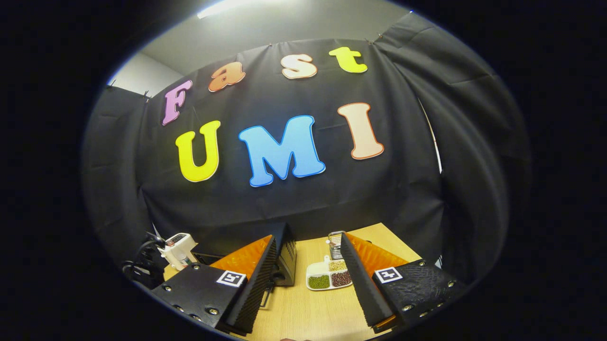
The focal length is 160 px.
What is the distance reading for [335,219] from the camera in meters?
0.676

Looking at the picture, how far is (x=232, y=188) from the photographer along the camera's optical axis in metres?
0.628

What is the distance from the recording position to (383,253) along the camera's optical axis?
93 millimetres

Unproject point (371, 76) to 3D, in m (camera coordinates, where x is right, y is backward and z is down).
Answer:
(0.370, -0.615, -0.607)

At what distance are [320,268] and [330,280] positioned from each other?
7.7cm

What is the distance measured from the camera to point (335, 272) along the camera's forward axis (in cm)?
41.1

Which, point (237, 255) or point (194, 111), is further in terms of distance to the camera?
point (194, 111)

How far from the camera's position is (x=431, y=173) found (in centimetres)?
57.4

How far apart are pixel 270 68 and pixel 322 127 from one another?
1.554ft

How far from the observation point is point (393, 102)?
60.6cm

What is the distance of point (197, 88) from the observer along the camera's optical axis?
56.9cm

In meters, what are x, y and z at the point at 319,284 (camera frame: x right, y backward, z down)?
(0.049, -0.364, 0.409)

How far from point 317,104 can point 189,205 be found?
85.4 cm

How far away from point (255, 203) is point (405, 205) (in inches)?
29.12

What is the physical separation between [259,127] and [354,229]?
2.330 ft

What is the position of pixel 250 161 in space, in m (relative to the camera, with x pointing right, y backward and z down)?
(-0.230, -0.624, -0.058)

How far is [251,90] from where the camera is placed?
0.601 m

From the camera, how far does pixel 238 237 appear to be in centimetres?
46.4

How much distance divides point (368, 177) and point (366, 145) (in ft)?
0.541

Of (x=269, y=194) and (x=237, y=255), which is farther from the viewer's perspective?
(x=269, y=194)
